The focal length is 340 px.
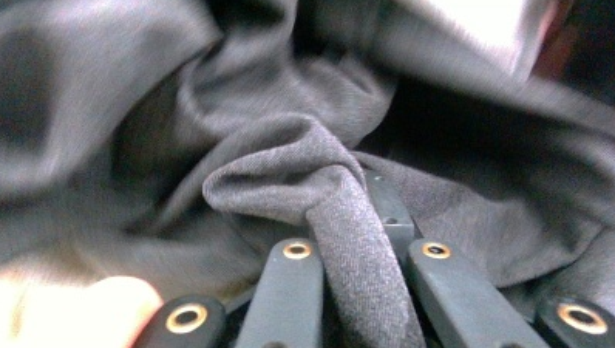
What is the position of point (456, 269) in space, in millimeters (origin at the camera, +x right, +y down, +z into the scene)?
(31, 20, 67)

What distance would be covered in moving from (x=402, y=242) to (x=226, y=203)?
48 millimetres

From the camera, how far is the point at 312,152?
94 millimetres

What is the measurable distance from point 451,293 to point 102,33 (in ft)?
0.34

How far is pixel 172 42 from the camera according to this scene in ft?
0.31

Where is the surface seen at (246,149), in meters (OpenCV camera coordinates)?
(-0.018, -0.007, 0.102)

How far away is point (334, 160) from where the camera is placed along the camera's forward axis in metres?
0.09

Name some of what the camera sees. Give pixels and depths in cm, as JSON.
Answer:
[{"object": "dark cloth", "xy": [351, 223], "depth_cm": 7.9}]

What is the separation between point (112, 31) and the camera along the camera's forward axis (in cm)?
8.9

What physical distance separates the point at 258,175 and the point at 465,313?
62 mm

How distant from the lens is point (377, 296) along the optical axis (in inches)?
2.66

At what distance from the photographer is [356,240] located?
0.249ft

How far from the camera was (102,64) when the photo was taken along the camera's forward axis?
0.295 ft

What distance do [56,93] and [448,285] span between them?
107 millimetres

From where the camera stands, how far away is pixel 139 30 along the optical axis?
0.298ft
